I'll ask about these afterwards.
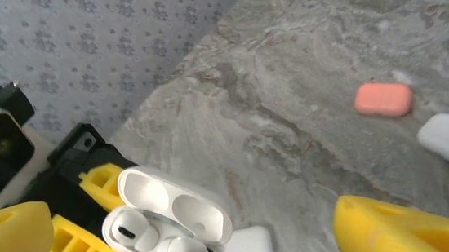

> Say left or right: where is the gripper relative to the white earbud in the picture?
right
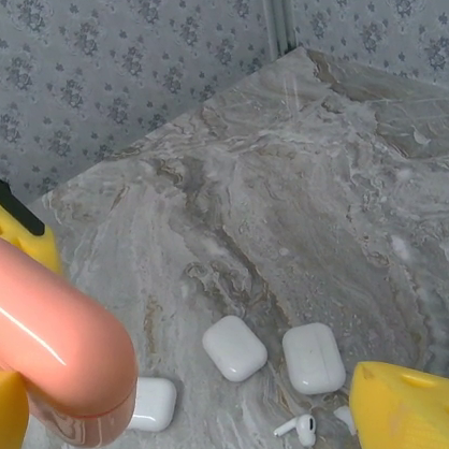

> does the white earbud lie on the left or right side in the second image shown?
right
